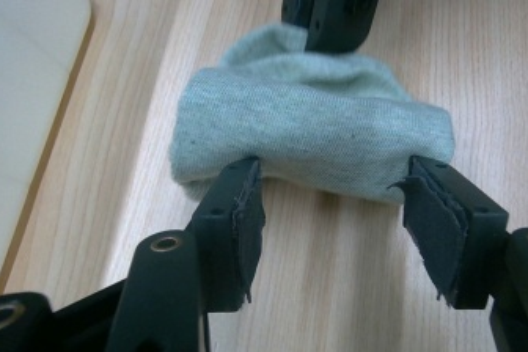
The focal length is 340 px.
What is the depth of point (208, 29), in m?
0.169
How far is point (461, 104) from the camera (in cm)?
14.1
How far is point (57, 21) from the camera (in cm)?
15.4
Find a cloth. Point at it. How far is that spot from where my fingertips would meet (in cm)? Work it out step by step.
Where the fingertips would meet: at (340, 211), depth ≈ 11.4 cm
Cloth: at (316, 112), depth ≈ 10.3 cm
Forward = object depth − fingertip depth = 10.3 − 11.4 = -1.1 cm
Right of the fingertips ≈ -0.8 cm
Down from the fingertips ≈ -3.0 cm
Straight-line distance = √(forward² + right² + down²) = √((-1.1)² + (-0.8)² + (-3.0)²) = 3.3 cm
